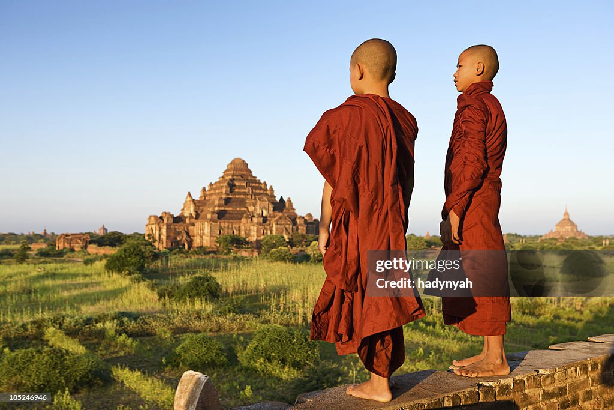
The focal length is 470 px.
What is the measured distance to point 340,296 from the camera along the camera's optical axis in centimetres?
233

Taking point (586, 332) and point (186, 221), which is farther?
point (186, 221)

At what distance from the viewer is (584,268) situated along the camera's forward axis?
8.58 meters

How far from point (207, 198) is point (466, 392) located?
58.6 meters

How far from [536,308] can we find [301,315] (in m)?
6.12

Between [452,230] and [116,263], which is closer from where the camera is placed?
[452,230]

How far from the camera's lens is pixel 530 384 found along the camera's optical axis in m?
2.98

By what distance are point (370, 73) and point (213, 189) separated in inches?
2329

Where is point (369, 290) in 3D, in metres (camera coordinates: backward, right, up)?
(-2.26, 0.30, -0.41)

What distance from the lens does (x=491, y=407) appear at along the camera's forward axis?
2.74 meters

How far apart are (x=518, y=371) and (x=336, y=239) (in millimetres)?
1657

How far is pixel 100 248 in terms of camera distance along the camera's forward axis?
34.8 metres

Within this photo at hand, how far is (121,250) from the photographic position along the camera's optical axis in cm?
1817

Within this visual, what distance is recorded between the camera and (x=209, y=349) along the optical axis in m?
6.46

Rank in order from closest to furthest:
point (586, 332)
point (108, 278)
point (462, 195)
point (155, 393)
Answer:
point (462, 195) < point (155, 393) < point (586, 332) < point (108, 278)

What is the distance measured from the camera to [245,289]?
42.9 ft

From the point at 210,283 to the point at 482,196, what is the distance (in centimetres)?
965

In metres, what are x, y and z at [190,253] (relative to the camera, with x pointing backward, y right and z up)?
(-36.78, -9.11, -3.75)

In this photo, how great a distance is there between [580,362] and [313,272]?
13.3 metres

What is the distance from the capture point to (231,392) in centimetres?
553

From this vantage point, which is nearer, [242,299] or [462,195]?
[462,195]

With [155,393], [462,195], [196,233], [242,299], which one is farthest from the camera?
[196,233]

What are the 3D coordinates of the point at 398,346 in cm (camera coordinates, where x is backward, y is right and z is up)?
(-239, 46, -71)
